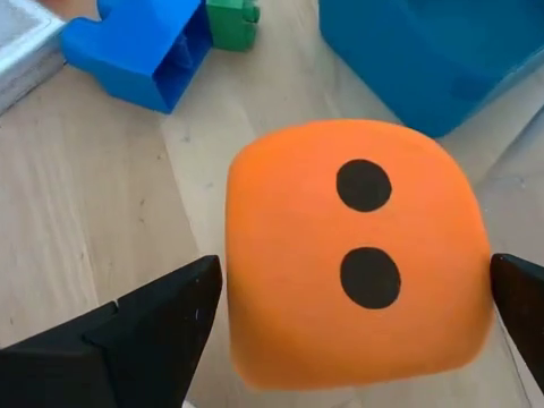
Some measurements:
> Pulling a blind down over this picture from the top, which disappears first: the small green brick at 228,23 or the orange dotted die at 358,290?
the small green brick
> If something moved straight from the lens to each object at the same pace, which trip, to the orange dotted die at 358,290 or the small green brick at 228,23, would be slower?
the small green brick
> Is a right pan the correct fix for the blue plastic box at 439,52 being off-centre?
yes
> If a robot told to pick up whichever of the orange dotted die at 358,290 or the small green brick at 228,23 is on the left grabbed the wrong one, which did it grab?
the orange dotted die
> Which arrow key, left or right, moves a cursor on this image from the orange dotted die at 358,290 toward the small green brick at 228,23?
left
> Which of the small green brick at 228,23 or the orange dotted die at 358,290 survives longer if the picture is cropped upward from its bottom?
the small green brick
